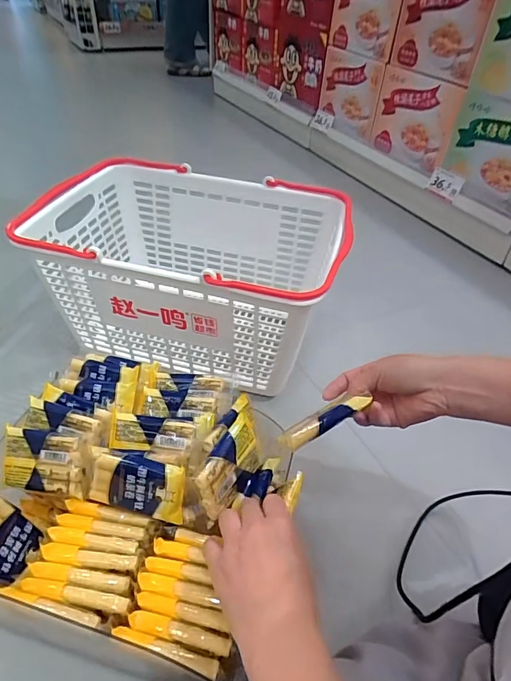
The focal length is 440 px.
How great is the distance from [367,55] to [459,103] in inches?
17.01

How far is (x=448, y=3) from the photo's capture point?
1001mm

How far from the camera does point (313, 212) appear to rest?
0.82 m

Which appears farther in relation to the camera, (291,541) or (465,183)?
(465,183)

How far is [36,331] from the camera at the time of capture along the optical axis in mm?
849

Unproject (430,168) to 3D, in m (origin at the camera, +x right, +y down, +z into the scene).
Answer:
(0.497, -0.490, 1.238)

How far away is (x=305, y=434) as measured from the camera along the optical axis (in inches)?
16.69

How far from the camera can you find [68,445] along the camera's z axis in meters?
0.44

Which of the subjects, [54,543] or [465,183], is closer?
[54,543]

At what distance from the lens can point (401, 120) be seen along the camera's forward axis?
4.207ft

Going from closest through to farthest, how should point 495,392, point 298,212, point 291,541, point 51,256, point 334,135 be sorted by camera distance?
point 291,541 < point 495,392 < point 51,256 < point 298,212 < point 334,135

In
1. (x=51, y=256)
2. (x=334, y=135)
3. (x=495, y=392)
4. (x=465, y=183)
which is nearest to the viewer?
(x=495, y=392)

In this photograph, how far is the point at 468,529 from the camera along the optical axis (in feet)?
1.92

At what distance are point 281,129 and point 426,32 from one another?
111.3 centimetres

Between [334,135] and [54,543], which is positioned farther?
[334,135]

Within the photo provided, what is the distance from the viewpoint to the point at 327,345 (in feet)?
3.12

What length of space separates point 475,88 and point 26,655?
130.5 centimetres

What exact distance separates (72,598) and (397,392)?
355mm

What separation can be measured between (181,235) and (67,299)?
12.66 inches

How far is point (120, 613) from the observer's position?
0.37 meters

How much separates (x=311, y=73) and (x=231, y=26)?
0.98 m

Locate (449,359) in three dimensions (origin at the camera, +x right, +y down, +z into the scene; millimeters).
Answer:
(193, 19, 433)

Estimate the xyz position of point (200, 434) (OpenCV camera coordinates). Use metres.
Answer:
(-0.059, 0.100, 0.466)
